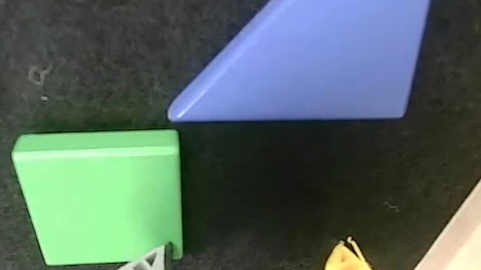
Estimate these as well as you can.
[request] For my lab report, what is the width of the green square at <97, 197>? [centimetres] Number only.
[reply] 3.6
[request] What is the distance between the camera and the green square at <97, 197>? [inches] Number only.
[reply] 4.2
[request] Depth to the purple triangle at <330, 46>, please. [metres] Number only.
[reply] 0.088
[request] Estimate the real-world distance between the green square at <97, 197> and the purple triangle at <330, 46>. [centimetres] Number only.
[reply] 5.9
